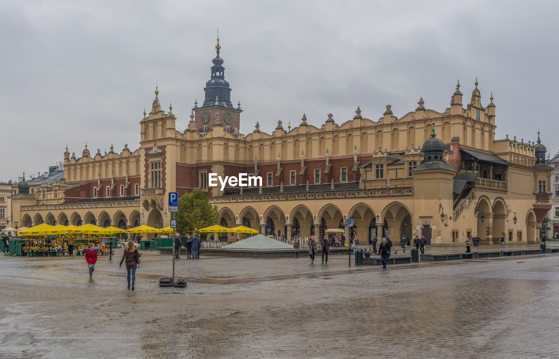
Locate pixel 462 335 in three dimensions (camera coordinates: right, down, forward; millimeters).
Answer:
(3696, 3145, 11914)

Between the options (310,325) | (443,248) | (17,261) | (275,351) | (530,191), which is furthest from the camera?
(530,191)

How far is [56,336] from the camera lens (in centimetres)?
1158

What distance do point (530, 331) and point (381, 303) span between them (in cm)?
476

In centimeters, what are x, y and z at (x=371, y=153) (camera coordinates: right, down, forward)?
(1036, -290, 6656)

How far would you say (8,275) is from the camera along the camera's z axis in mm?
24656

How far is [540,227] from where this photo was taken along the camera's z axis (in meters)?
70.5

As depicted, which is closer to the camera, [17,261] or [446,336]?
[446,336]

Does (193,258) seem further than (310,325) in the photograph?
Yes

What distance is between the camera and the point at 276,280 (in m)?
23.0

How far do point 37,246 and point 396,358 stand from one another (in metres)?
37.3

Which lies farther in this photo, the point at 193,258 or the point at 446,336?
the point at 193,258

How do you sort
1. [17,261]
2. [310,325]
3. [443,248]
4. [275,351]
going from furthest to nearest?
[443,248] → [17,261] → [310,325] → [275,351]

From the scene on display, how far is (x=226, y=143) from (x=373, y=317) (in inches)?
2577

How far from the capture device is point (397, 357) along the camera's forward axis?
396 inches

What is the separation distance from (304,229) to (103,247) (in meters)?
26.7

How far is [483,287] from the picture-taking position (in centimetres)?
2019

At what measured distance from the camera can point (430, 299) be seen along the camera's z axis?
56.5ft

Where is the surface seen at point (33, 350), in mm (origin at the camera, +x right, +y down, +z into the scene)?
(-4320, 3013, 10367)

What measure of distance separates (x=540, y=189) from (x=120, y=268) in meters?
57.8

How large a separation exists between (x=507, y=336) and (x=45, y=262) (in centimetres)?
2848

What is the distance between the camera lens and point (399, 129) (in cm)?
6450

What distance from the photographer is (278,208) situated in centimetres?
6719
